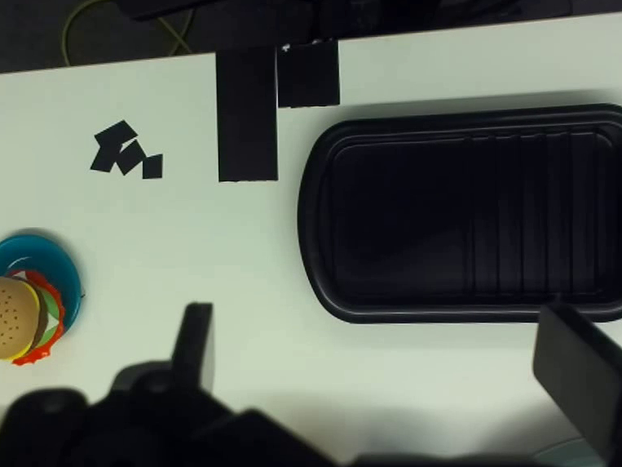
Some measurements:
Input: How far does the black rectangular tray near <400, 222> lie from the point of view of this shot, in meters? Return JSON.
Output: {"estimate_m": 0.470}
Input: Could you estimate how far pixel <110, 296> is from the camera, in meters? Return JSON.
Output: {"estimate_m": 0.501}
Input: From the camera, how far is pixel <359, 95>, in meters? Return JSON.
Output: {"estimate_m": 0.469}
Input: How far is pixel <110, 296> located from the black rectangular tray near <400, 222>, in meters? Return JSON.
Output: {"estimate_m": 0.251}
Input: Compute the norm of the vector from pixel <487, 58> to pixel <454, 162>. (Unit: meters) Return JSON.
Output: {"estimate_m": 0.079}
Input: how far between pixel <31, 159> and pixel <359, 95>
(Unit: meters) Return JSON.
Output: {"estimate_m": 0.283}
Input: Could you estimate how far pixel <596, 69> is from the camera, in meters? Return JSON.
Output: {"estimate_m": 0.451}
